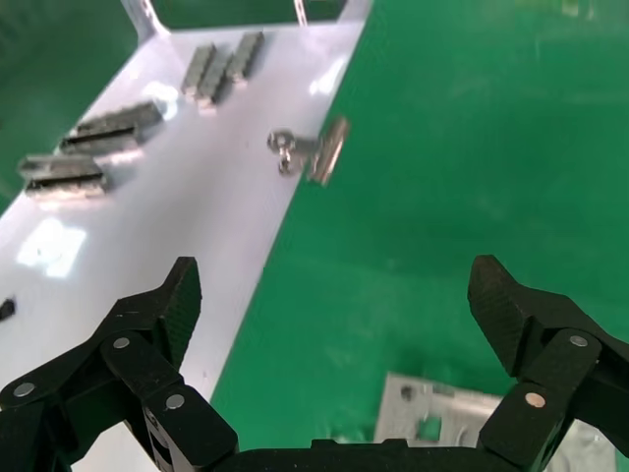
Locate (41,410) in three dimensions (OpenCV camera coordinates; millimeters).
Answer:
(-55, 35, 84)

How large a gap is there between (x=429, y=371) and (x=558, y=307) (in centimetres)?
13.7

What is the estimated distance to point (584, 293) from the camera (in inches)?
9.98

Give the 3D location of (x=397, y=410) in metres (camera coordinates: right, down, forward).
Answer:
(0.045, 0.094, 0.230)

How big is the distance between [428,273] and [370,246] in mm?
45

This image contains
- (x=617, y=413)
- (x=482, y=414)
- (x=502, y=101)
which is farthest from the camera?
(x=502, y=101)

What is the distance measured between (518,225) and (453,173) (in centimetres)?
6.2

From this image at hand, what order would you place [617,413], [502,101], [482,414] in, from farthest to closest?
1. [502,101]
2. [482,414]
3. [617,413]

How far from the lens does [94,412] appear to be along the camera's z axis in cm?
9.8

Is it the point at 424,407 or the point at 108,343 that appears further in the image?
the point at 424,407

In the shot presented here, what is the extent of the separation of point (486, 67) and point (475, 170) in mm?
121

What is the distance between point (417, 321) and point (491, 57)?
0.862 feet

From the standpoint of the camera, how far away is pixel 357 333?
0.27 meters

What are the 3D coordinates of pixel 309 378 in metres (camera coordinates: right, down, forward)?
(-0.003, 0.086, 0.256)

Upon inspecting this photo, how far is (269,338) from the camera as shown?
27.6 cm

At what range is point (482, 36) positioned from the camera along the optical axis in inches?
15.95

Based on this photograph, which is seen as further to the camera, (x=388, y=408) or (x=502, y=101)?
(x=502, y=101)

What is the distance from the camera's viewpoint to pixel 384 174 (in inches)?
13.17

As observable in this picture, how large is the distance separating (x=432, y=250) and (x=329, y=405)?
121mm

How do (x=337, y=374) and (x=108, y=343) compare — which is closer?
(x=108, y=343)

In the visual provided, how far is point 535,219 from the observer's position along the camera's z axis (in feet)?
0.94

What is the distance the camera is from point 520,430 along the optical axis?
0.254 feet

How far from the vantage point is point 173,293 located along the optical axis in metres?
0.13
